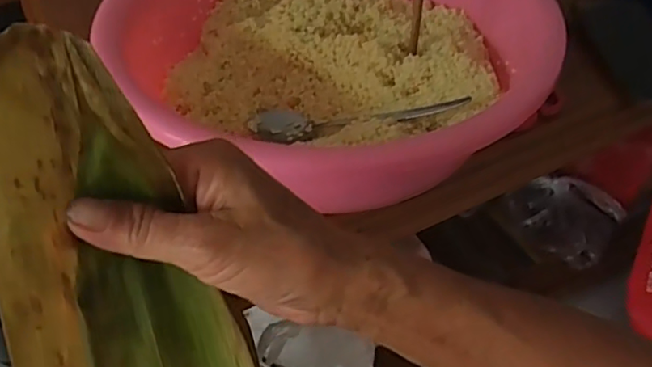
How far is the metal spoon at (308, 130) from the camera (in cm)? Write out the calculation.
Edges: (254, 116), (468, 102)
True span parallel to the image plane: about 17.6 cm
Span in pixels = sqrt((468 - 254)^2 + (116 - 102)^2) = 214 px
Focal length: about 590 px
Depth = focal length * true span / span in pixels = 590 * 17.6 / 214 = 48.5 cm
